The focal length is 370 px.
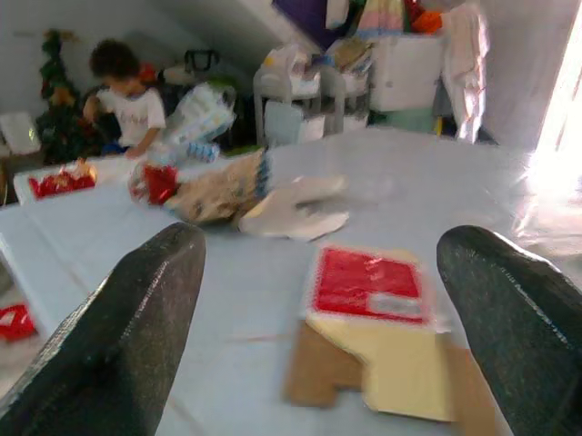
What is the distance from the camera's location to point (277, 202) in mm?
357

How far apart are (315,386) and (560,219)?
35.0 cm

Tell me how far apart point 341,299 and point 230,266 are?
10.2 cm

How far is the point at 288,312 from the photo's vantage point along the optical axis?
0.811ft

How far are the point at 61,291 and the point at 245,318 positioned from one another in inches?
5.68

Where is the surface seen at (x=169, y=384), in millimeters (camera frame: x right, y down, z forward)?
(-25, 35, 77)

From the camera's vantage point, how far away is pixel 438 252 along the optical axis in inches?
4.15

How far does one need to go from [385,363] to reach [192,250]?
0.147 meters

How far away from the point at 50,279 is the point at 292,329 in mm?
198

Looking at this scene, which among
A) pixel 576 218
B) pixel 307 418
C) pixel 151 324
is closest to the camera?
pixel 151 324

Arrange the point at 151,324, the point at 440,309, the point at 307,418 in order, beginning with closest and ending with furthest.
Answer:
1. the point at 151,324
2. the point at 307,418
3. the point at 440,309

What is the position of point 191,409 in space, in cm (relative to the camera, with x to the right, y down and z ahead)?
(-4.8, 9.5, 18.2)

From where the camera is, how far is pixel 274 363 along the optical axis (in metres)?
0.208

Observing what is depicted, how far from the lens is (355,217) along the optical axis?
0.391 metres

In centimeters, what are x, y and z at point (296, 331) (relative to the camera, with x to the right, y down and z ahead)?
(0.4, 7.2, 22.9)

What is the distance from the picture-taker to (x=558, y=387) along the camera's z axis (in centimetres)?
6.1

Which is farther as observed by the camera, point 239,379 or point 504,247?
point 239,379

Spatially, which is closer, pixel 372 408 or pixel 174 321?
pixel 174 321

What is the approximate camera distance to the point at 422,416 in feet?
0.563

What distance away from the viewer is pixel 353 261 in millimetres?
288

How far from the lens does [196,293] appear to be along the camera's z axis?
96 millimetres

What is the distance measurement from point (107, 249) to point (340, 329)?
8.90 inches

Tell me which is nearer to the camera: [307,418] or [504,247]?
[504,247]
